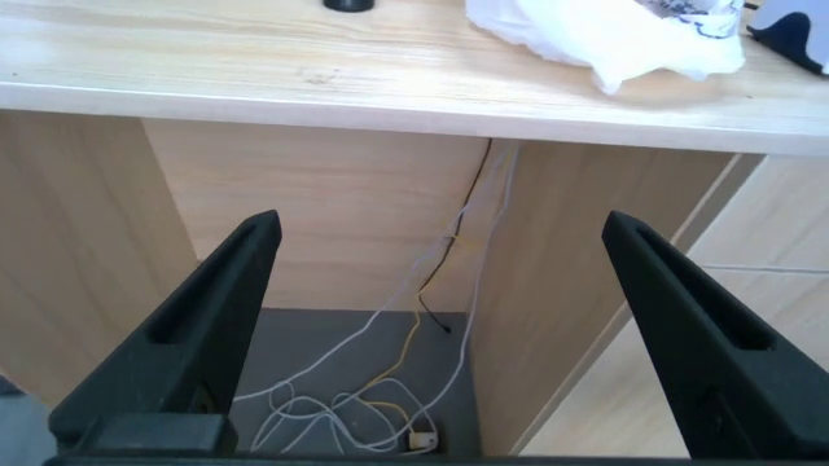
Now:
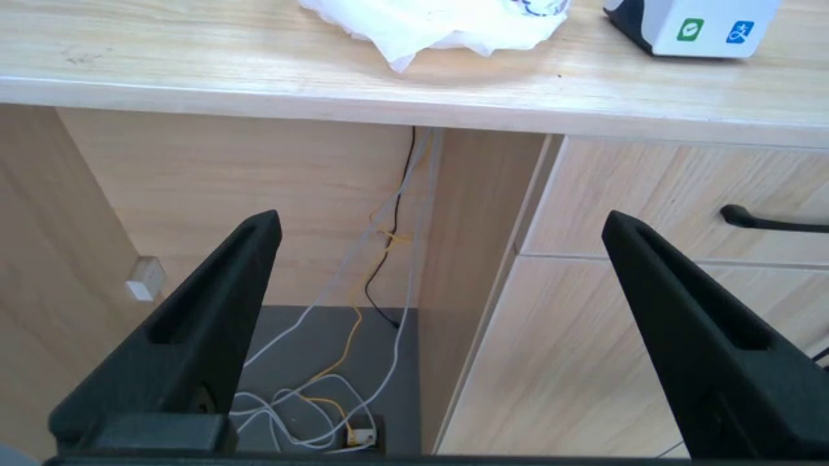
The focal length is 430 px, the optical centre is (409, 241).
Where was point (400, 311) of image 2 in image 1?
[451, 315]
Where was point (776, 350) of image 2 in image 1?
on the gripper
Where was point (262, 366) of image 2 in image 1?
[325, 370]
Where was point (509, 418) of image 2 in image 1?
[599, 422]
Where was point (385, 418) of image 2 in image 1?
[444, 422]
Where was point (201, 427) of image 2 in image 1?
on the gripper
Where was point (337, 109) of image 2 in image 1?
[562, 129]
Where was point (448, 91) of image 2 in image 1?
[661, 113]
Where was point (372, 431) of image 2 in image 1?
[433, 435]
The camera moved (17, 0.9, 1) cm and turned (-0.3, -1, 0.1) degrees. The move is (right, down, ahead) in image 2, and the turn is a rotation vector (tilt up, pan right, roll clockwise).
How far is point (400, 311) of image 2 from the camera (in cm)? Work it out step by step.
Match in image 1: (451, 315)
Lens distortion: small
Corrected for the turn = (451, 315) rotated by (0.3, 1, -0.1) degrees = (459, 313)
Disparity in x = 459 - 400 = 59 px
Pixels from centre = 459 - 409 = 50 px
Depth = (focal length * move right - pixels from centre * move ahead) / disparity = (430 * 17 - 50 * 1) / 59 = (7310 - 50) / 59 = 7260 / 59 = 123.1 cm
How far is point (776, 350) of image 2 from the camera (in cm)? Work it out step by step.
Match in image 1: it moves with the camera, so can't triangulate
Depth by eye ≈ 8.2 cm
